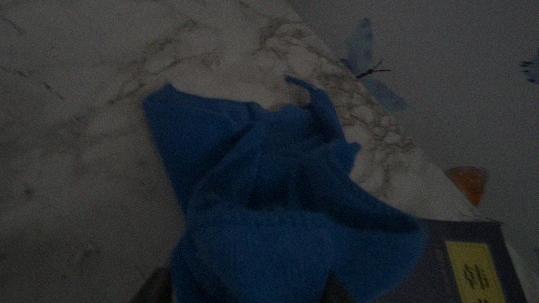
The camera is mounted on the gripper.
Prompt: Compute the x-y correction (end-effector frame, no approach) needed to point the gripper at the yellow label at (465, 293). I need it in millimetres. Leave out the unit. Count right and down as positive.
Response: [+173, +101]

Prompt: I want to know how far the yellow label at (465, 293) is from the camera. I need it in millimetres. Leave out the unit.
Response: 193

